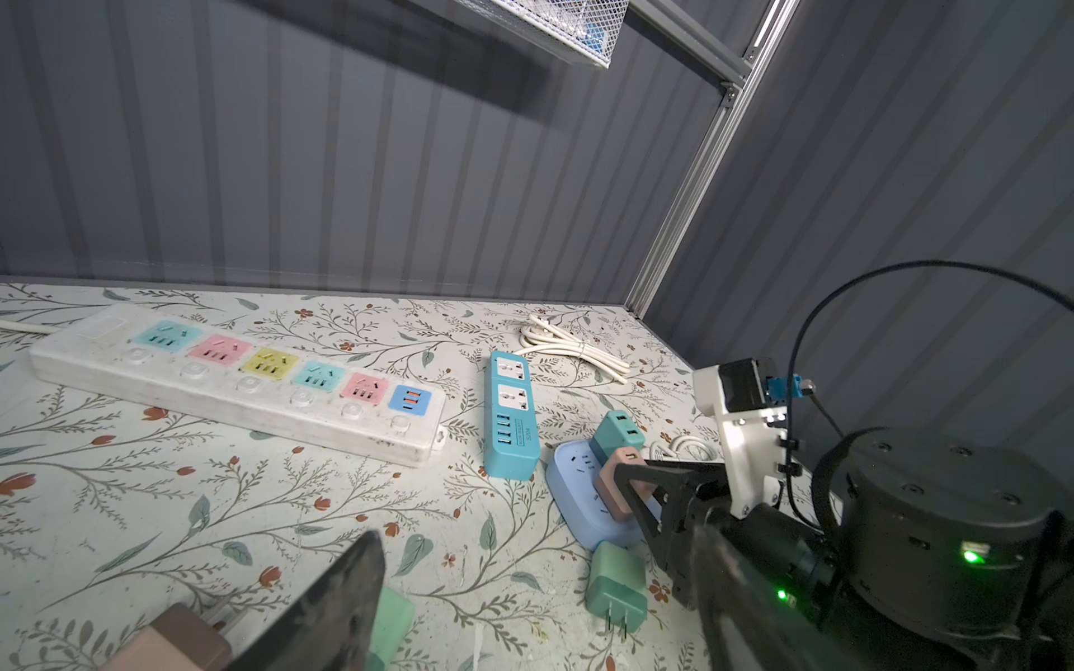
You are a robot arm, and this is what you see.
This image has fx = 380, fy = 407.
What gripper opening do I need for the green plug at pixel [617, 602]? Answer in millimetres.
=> 43 mm.
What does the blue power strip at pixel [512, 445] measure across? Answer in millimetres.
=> 53 mm.
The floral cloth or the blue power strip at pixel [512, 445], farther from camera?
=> The blue power strip.
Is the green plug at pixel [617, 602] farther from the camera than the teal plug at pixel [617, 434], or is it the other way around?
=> The teal plug.
